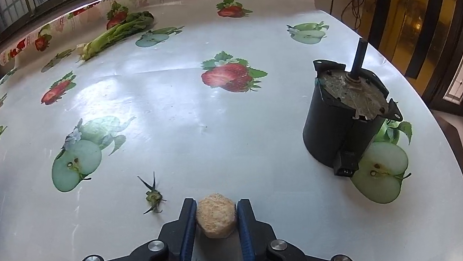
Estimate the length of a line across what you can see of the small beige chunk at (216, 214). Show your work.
Physical size ≈ 2.4 cm
Opposite edges: (216, 193), (216, 238)
Apparent size = 238 − 193 = 45 px
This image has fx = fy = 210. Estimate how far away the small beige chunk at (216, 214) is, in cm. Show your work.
Depth = focal length × physical size ÷ apparent size = 210 × 2.4 ÷ 45 = 11.2 cm
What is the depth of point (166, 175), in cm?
15.3
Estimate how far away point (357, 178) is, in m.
0.136
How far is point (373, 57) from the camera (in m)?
0.188
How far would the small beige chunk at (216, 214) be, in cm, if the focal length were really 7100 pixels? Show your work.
Depth = focal length × physical size ÷ apparent size = 7100 × 2.4 ÷ 45 = 378.7 cm
